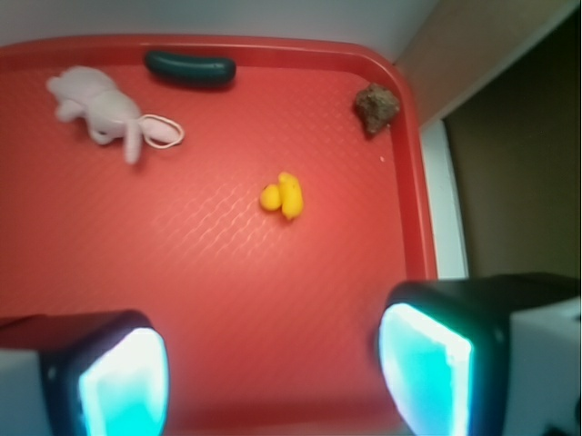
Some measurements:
Input: Locate a red tray with one point.
Output: (182, 272)
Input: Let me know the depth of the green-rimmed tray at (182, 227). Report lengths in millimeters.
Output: I can't tell, because I don't see any green-rimmed tray.
Input: What depth would a depth sensor at the camera report for the point at (361, 418) in millimeters?
Output: Depth: 213 millimeters.
